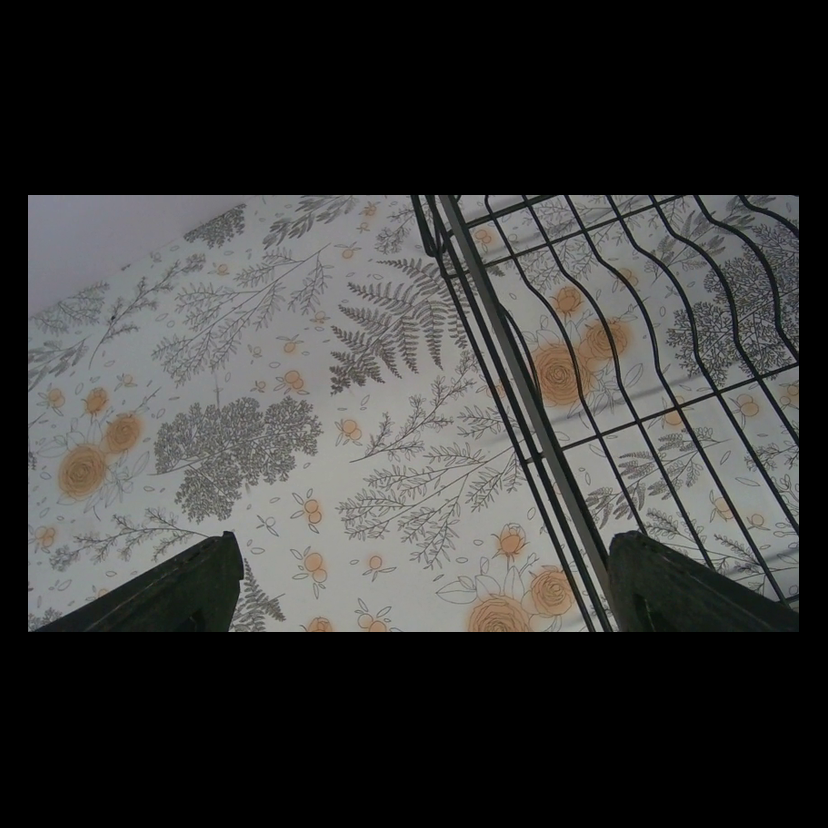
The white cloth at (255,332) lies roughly 10.4 inches from the fingertips.
